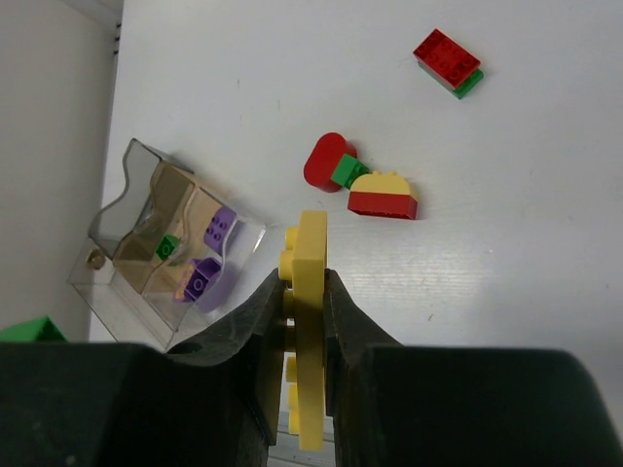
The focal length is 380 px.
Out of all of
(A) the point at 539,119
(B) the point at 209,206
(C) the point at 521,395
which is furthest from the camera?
(B) the point at 209,206

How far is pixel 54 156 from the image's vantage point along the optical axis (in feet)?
2.143

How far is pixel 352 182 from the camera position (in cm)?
40.3

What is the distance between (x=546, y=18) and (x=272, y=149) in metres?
0.324

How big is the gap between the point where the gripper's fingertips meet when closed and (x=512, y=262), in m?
0.264

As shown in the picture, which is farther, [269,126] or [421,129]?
[269,126]

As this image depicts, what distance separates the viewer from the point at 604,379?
299 mm

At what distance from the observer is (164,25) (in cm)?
65.4

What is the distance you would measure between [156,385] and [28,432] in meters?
0.010

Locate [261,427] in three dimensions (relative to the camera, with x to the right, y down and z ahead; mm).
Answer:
(-13, 42, 81)

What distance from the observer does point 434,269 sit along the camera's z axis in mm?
375

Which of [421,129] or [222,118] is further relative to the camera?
[222,118]

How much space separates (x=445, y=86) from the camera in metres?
0.386

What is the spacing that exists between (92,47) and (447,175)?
0.732 meters

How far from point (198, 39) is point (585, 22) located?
1.707 ft

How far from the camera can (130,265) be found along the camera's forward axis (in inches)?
20.97

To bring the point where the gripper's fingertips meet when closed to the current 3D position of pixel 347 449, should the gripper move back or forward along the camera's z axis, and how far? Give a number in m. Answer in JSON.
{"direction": "back", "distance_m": 0.091}

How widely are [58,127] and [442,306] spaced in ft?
2.283

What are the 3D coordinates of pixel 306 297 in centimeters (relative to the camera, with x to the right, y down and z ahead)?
(-0.4, 2.0, 11.7)

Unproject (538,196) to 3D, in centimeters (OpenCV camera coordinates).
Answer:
(19.7, -3.1, 34.1)

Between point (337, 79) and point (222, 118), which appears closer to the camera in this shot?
point (337, 79)

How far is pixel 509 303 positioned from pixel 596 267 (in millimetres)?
73

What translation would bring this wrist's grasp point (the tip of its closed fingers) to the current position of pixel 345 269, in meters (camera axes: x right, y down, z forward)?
(0.033, 0.024, 0.272)

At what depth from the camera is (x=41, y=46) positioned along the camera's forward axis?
65.4cm

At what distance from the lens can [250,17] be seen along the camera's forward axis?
55.3 cm

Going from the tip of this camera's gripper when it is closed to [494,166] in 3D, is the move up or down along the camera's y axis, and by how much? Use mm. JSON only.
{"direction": "up", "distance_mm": 80}

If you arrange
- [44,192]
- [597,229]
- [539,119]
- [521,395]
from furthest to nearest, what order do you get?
[44,192] > [539,119] > [597,229] > [521,395]
